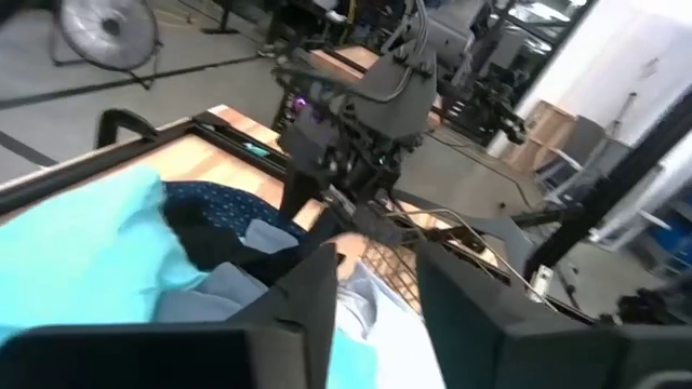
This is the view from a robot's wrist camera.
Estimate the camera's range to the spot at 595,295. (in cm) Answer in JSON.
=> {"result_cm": 296.9}
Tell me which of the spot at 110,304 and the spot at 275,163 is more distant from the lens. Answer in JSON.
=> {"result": "spot at 275,163"}
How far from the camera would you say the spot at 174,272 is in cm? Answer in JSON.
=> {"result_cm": 33.9}
